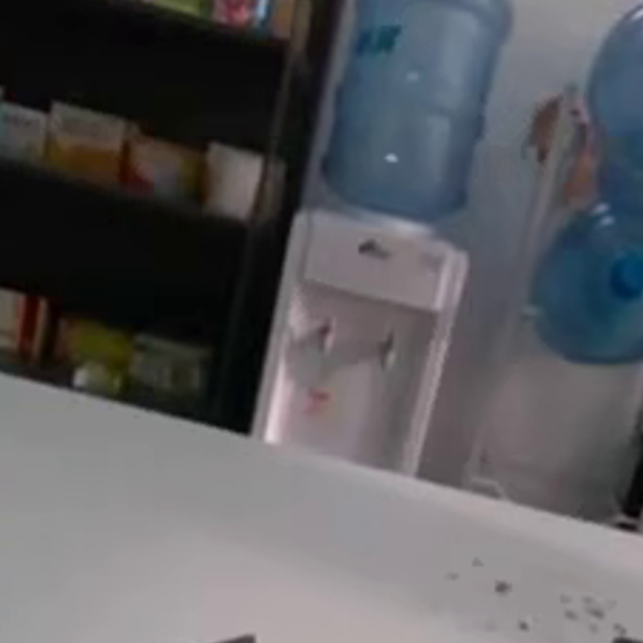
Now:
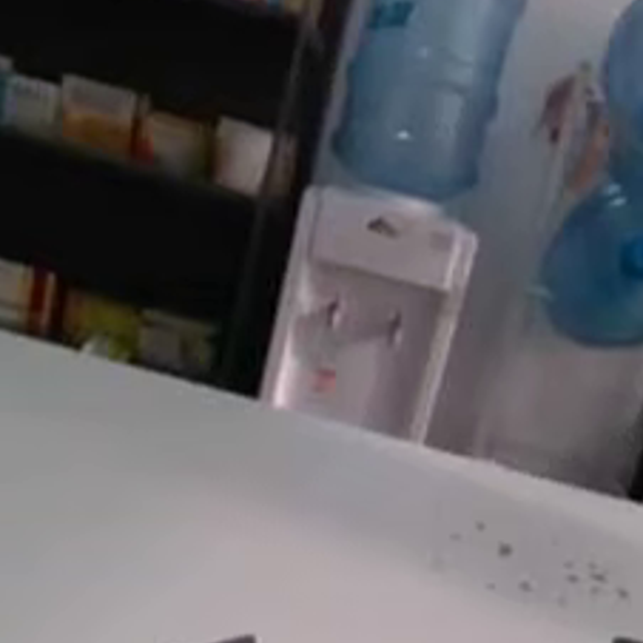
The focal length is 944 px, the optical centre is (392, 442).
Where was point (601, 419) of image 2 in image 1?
[594, 436]
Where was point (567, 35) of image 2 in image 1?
[552, 57]
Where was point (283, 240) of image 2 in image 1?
[274, 263]
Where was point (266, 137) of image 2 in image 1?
[255, 162]
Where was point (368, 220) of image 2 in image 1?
[359, 243]
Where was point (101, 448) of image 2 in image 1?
[95, 492]
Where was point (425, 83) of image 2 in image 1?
[413, 108]
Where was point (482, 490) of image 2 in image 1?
[475, 524]
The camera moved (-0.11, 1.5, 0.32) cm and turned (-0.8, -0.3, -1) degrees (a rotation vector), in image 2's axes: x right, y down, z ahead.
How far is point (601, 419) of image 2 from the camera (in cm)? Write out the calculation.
Match in image 1: (594, 436)
Lens distortion: small
With the camera's turn undone = (594, 436) rotated by (0.8, 0.3, 1) degrees = (599, 426)
Disparity in y = 426 - 419 = 7 px, too small to triangulate
Depth by eye ≈ 198.3 cm
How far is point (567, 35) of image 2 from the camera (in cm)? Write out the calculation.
Match in image 1: (552, 57)
Lens distortion: small
With the camera's turn undone = (552, 57) rotated by (0.8, 0.3, 1) degrees = (565, 44)
Disparity in y = 44 - 35 = 9 px, too small to triangulate
Depth by eye ≈ 176.7 cm
